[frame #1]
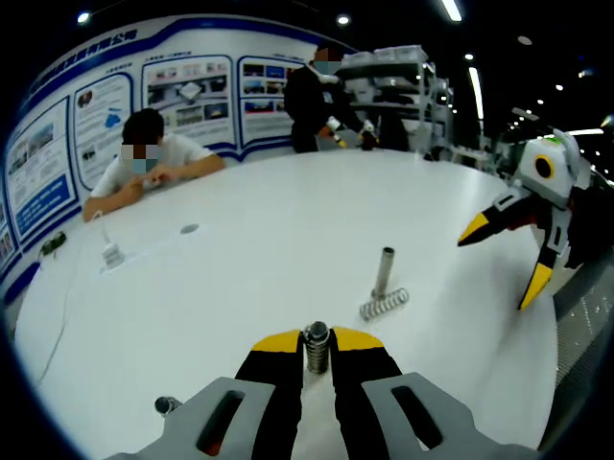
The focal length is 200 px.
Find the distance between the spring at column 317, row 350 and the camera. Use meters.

0.11

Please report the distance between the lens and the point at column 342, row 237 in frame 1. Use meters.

0.31

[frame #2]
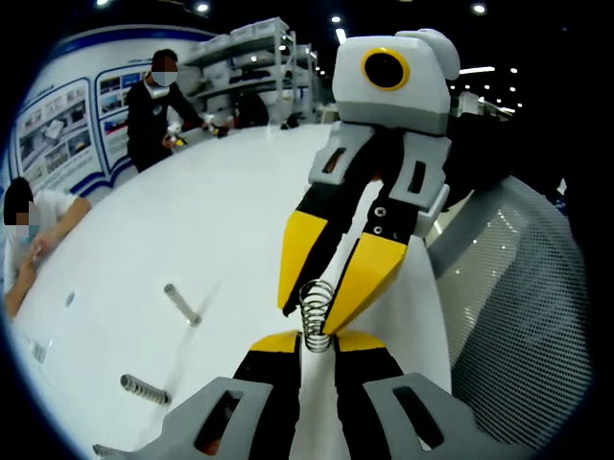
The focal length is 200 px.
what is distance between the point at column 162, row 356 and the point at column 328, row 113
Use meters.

5.49

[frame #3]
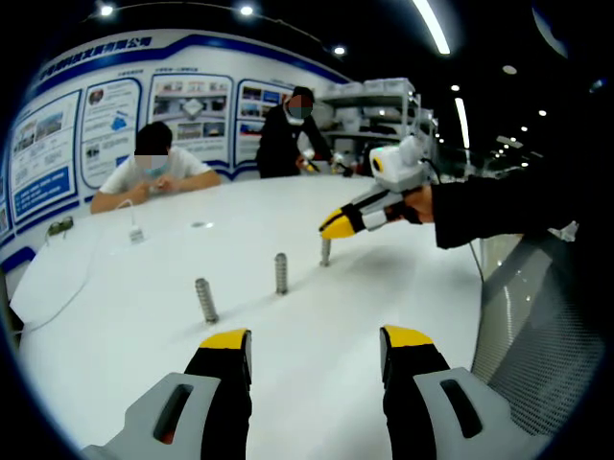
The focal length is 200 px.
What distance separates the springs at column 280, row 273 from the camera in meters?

0.25

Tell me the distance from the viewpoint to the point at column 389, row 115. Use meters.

3.29

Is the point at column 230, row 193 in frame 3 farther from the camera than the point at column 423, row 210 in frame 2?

Yes.

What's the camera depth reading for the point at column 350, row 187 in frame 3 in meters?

1.11

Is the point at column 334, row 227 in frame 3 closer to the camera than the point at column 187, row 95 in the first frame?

Yes.

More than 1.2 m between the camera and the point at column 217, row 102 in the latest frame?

Yes.

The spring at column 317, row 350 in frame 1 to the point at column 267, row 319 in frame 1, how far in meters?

0.08

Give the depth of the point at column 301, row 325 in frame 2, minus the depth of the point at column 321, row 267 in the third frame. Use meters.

-0.14

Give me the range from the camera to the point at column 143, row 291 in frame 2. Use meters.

0.20

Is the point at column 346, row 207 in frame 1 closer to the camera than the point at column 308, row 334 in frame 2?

No.

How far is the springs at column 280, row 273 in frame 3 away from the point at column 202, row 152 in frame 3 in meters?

2.12

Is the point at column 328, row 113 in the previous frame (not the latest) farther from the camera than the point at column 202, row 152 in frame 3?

Yes.

